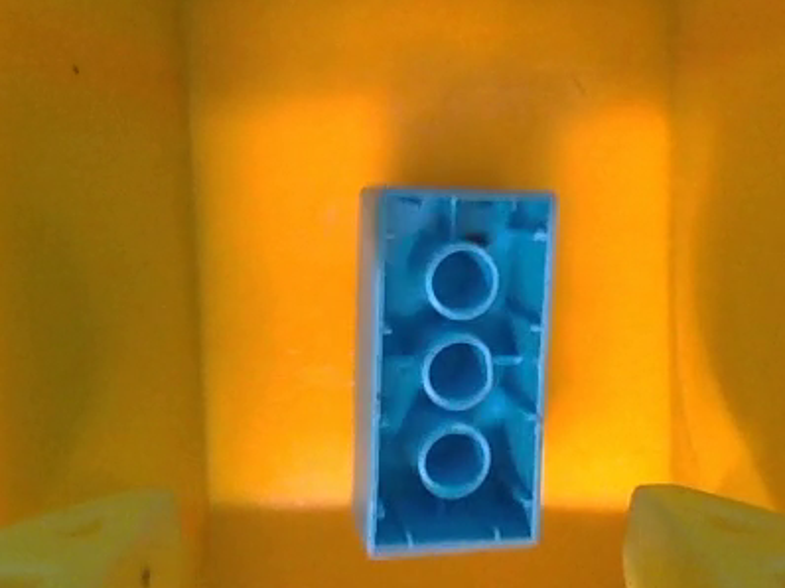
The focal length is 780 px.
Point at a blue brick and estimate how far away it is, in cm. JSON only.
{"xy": [454, 263], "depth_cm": 13.5}
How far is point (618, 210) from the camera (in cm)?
15.6
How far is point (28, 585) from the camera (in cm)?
6.8
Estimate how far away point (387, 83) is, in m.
0.159
